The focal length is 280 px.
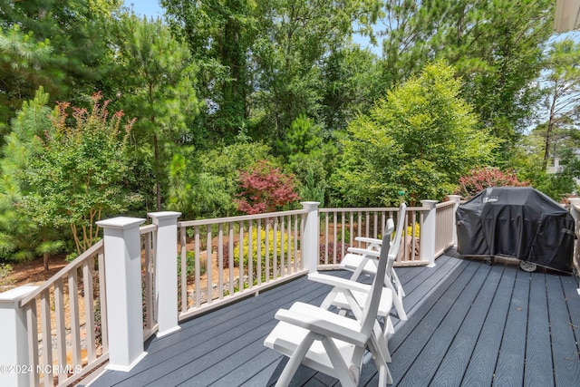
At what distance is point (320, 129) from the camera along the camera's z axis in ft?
34.5

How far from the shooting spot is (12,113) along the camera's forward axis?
5801mm

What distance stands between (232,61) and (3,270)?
9430mm

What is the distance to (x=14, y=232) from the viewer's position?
5.19 meters

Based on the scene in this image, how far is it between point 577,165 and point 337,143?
10016 millimetres

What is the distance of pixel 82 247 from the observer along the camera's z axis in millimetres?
5684

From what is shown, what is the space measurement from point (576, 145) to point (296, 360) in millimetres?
16480

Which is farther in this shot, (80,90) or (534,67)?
(534,67)

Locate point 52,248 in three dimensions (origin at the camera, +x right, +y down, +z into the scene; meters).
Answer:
(-4.62, 1.07, 5.41)

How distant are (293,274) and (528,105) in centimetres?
1283

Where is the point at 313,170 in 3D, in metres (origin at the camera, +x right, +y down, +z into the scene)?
(0.76, -0.74, 9.16)

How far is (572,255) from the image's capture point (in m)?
3.64

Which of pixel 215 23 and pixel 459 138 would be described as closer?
pixel 459 138

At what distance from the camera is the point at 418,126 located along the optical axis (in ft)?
21.7

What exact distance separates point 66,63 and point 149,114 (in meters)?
1.83

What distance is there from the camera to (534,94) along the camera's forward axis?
1105cm

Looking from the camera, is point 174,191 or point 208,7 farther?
point 208,7

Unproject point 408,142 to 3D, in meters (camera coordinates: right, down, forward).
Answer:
(2.98, -1.28, 7.01)

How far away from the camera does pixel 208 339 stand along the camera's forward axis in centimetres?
223

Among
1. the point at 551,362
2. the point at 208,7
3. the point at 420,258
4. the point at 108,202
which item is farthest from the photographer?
the point at 208,7

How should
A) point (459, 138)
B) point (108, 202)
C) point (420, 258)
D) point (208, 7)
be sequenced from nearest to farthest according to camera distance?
point (420, 258) < point (108, 202) < point (459, 138) < point (208, 7)

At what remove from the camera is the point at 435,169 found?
6770 mm

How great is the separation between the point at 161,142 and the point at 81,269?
3336mm
